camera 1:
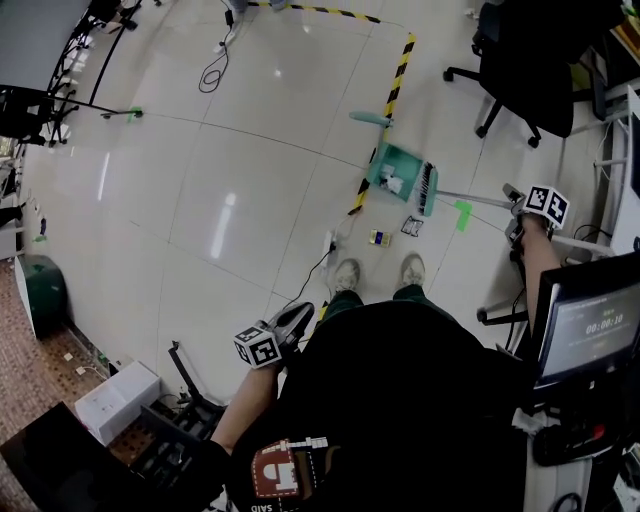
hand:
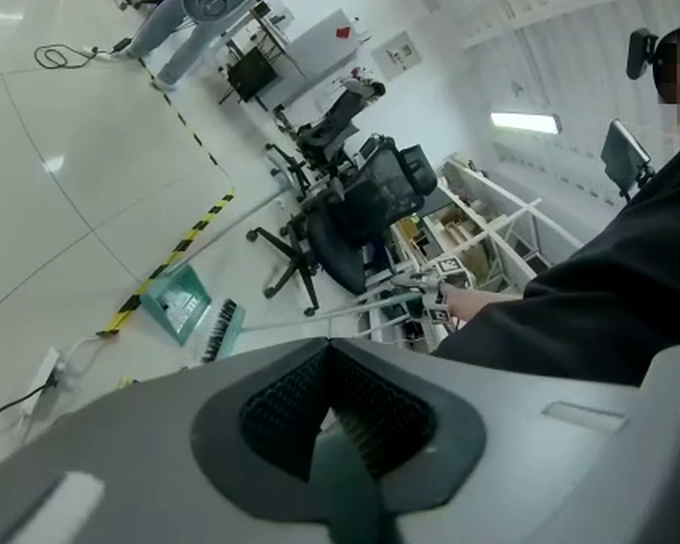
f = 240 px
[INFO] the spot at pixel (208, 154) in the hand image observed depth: 4.3 ft.
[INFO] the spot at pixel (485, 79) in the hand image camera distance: 8.4 ft.
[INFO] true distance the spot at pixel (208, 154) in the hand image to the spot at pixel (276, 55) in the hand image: 5.9 ft.
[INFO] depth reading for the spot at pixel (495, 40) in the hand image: 6.0 ft.
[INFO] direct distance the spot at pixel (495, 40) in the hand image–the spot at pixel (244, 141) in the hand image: 10.5 ft.
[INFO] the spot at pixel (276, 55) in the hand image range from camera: 6.5 ft.
